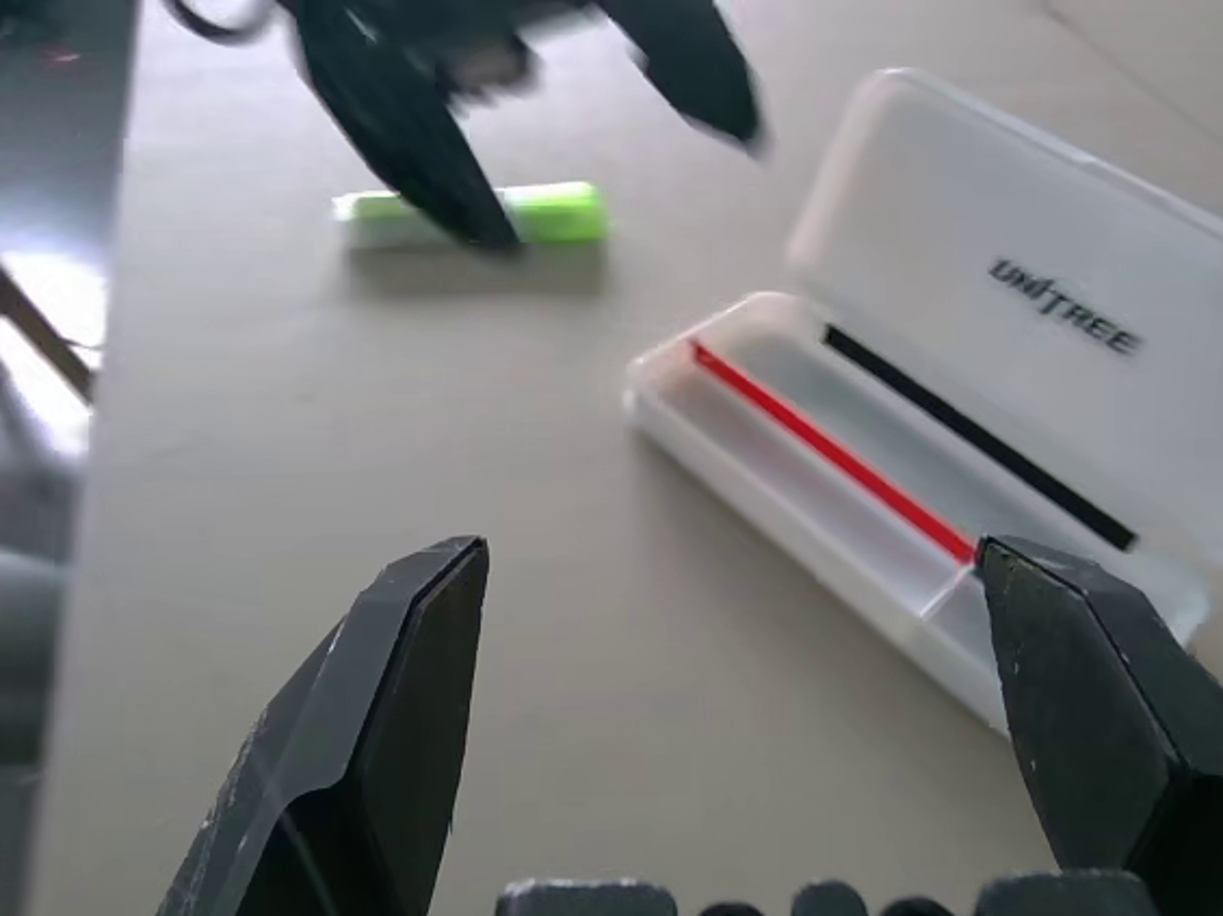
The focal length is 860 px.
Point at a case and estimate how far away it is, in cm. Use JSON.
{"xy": [1005, 412], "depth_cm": 30.0}
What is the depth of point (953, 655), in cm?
25.8
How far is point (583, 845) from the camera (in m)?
0.216
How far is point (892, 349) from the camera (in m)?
0.322
